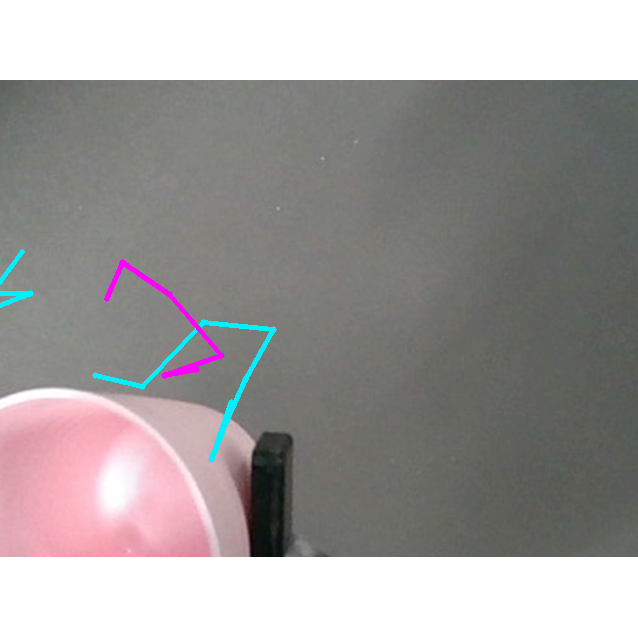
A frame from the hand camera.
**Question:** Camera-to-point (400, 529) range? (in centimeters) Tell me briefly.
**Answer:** Close to 56.3 cm.

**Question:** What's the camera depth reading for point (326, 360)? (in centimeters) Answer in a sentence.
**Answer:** Point (326, 360) sits about 51.3 cm away.

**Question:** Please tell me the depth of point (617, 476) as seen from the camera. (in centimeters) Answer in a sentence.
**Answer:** I'd say 54.6 cm.

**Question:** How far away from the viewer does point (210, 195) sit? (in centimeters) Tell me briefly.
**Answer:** Depth: 47.1 cm.

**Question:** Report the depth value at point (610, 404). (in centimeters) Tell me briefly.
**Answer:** Roughly 52.5 cm from the viewpoint.

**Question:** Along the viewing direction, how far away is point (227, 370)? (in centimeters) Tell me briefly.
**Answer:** Somewhere near 51.5 cm.

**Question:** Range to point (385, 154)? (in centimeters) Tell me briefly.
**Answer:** About 46.2 cm.

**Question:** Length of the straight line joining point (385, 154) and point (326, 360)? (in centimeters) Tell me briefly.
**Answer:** About 14.6 cm.

